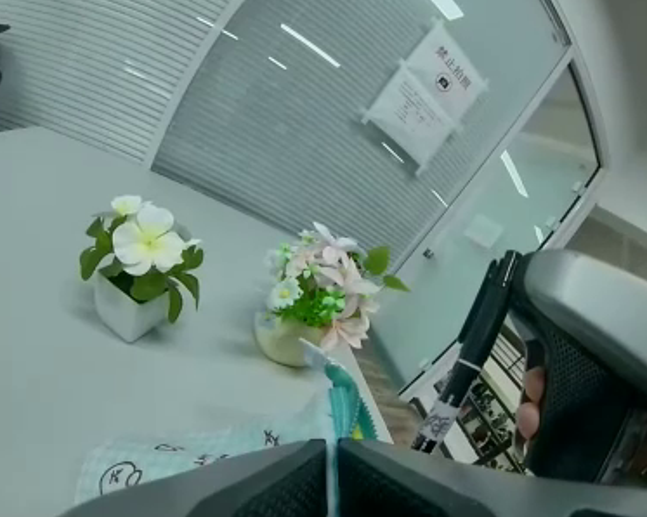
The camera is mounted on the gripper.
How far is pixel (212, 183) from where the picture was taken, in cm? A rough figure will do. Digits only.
85
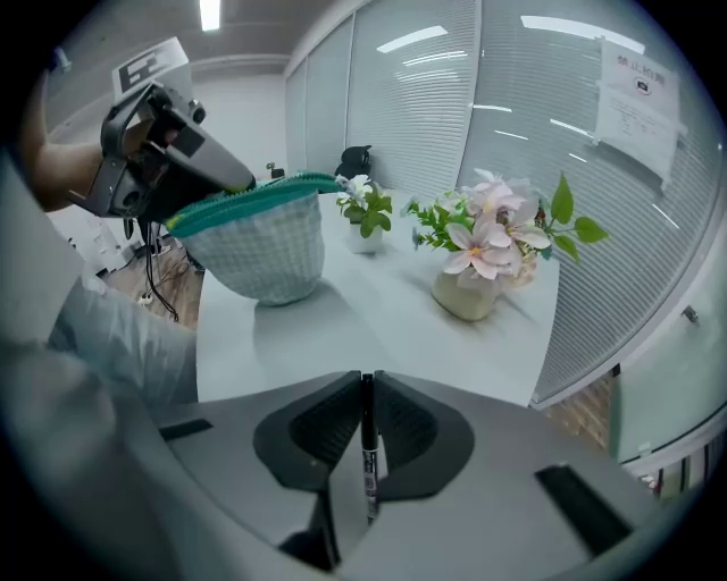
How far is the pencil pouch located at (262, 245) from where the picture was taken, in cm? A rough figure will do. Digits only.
14
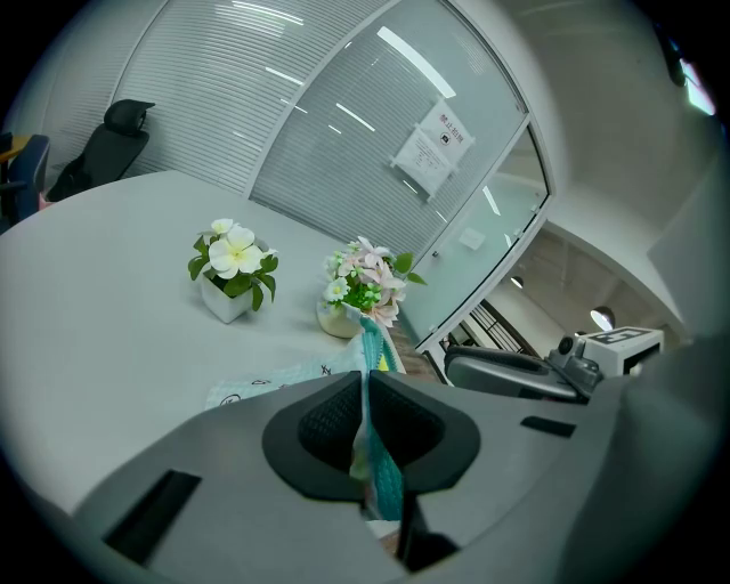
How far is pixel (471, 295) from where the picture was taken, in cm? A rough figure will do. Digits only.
165
